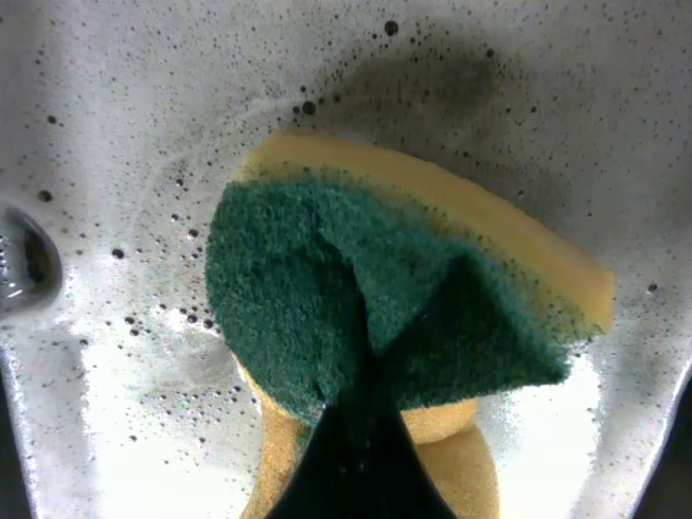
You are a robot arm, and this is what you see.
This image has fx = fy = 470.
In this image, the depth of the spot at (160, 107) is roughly 3.8 in.
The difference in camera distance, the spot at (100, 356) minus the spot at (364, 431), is 1.6 in.
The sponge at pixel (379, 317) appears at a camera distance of 3.4 in.
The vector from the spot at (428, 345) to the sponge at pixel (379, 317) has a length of 0.4 in.
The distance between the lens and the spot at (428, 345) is 3.5 in.
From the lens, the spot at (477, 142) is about 3.9 in away.
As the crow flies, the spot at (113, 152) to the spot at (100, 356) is 2.1 in.
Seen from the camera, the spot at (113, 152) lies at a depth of 3.9 in.
